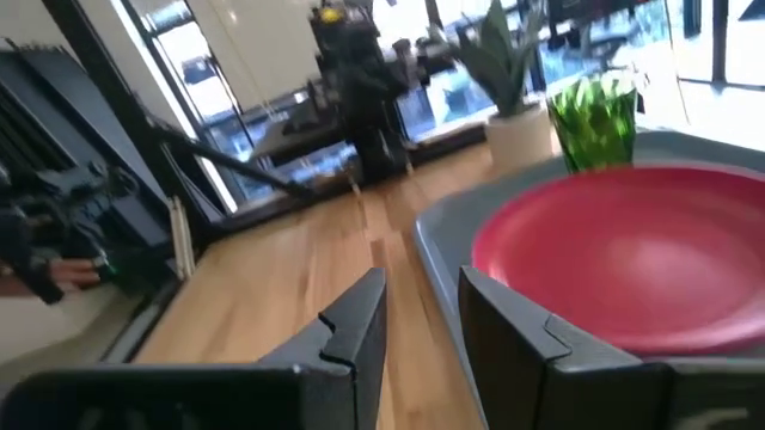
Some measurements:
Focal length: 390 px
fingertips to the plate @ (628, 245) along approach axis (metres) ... 0.22
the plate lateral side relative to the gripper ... right
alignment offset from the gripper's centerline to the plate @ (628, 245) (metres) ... right by 0.20, then down by 0.09
